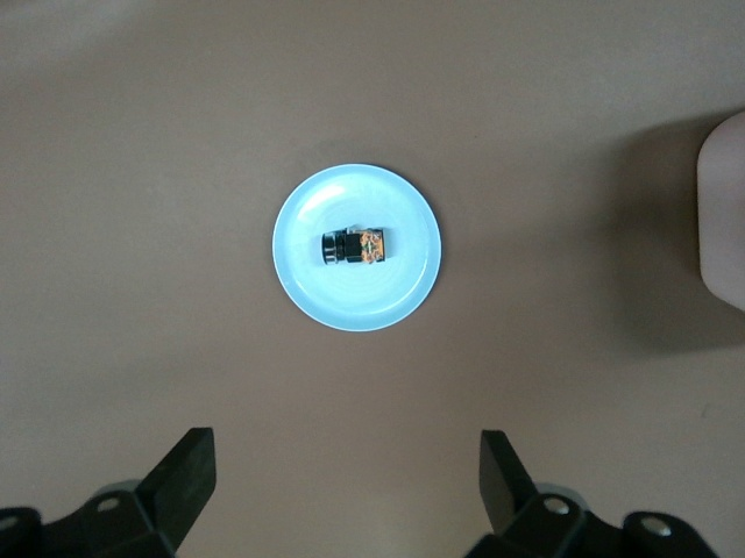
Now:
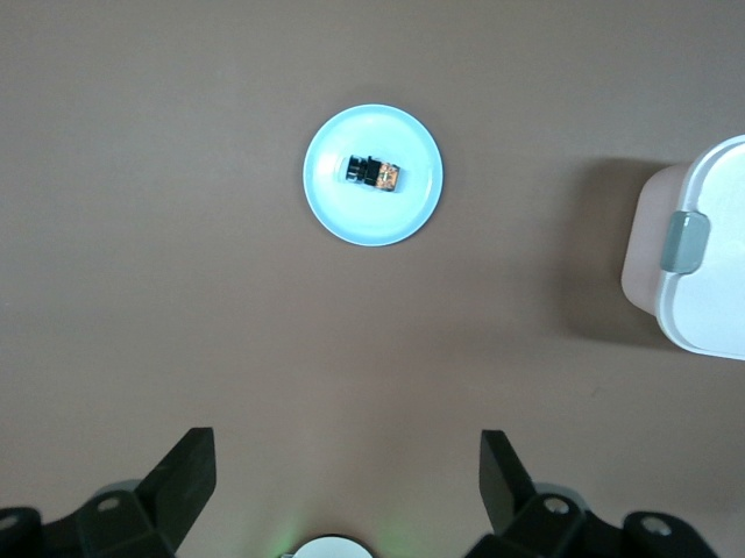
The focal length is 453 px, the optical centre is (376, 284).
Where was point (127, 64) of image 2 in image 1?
[53, 212]
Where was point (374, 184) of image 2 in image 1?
[359, 260]
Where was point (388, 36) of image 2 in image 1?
[319, 79]
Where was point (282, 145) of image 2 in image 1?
[244, 245]
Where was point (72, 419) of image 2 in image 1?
out of view
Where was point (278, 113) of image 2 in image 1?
[228, 210]
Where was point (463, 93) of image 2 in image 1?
[432, 114]
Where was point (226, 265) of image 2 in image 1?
[232, 389]
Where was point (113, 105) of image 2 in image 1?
[56, 259]
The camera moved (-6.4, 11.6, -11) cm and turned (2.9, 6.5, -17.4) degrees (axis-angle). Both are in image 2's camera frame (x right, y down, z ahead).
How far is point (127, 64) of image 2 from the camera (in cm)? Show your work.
Same point in image 1: (53, 212)
Lens distortion: small
Without the rotation = (53, 212) rotated by (-2.9, -6.5, 17.4) degrees = (11, 121)
Parallax in x = 11 - 127 = -116 px
Pixels from centre = 11 - 376 = -365 px
Depth = (focal length × move right - pixels from centre × move ahead) / parallax = (453 × (-6.4) - (-365) × (-11)) / (-116) = (-2899.2 - 4015) / (-116) = -6914.2 / (-116) = 59.6 cm
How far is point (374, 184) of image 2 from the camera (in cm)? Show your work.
Same point in image 1: (359, 260)
Lens distortion: small
Without the rotation = (359, 260) rotated by (-2.9, -6.5, 17.4) degrees = (313, 271)
Parallax in y = 271 - 184 = 87 px
Pixels from centre = 271 - 284 = -13 px
Depth = (focal length × move down - pixels from centre × move ahead) / parallax = (453 × 11.6 - (-13) × (-11)) / 87 = (5254.8 - 143) / 87 = 5111.8 / 87 = 58.8 cm
